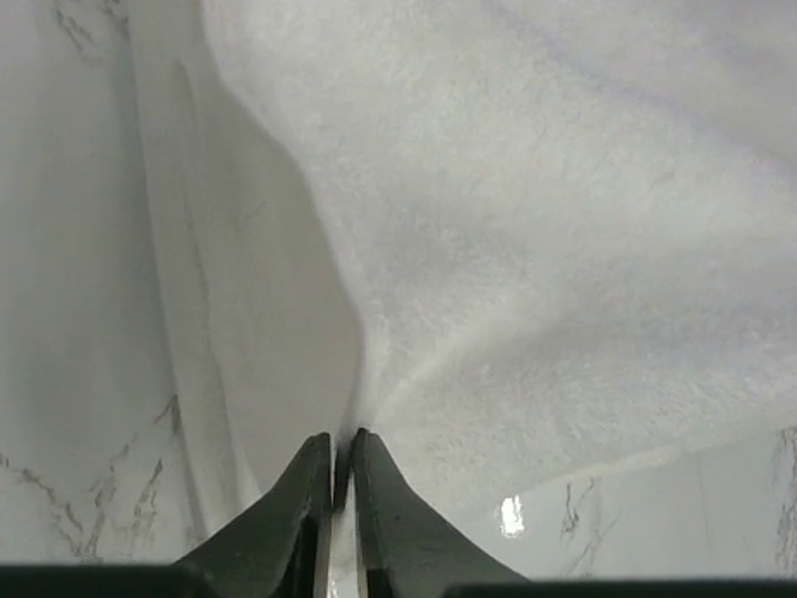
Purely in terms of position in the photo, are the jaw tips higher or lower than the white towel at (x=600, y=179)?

In the photo, the jaw tips appear lower than the white towel at (x=600, y=179).

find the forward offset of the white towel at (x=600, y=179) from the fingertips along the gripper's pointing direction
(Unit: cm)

Still 15.4 centimetres.

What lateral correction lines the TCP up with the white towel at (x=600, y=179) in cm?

For the white towel at (x=600, y=179): 10.5 centimetres to the right.

